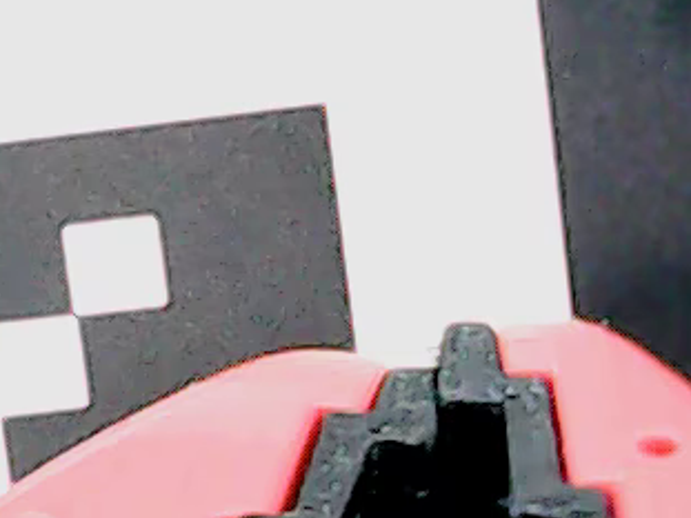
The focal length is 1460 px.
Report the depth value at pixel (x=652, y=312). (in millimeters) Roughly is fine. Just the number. 83
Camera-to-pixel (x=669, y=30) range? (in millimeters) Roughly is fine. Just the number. 82
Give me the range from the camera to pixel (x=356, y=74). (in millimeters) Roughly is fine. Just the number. 85
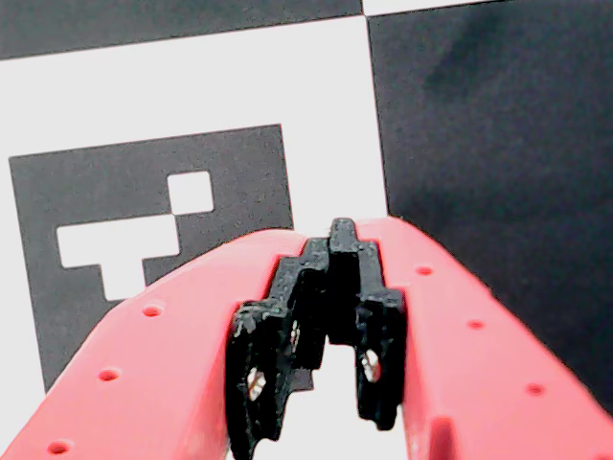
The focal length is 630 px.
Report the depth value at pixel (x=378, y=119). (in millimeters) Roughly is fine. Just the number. 83
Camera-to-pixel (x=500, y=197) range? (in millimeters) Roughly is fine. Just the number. 83
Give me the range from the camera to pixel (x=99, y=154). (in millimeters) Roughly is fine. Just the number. 85
